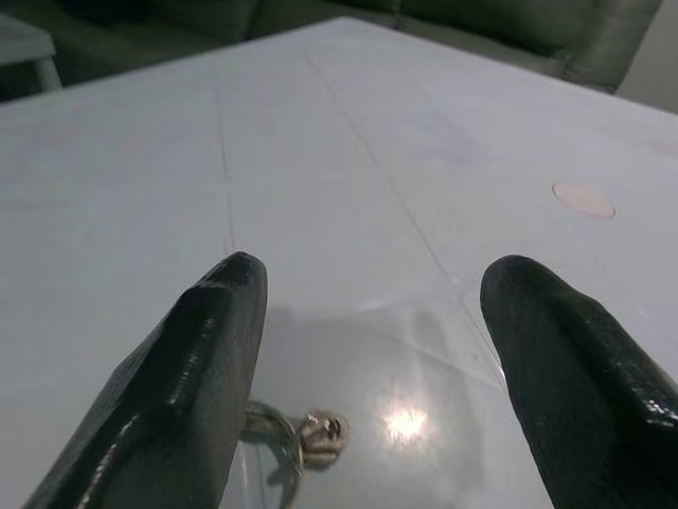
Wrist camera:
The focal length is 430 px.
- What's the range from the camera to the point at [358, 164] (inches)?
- Maybe 12.7 in.
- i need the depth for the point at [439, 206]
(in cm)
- 29.7 cm.
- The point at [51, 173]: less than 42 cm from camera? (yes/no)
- Yes.
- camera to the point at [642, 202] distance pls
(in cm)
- Looks like 36.5 cm.
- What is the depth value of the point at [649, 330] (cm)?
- Estimated at 23.3 cm.
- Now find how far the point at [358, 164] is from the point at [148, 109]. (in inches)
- My estimate is 6.5 in.
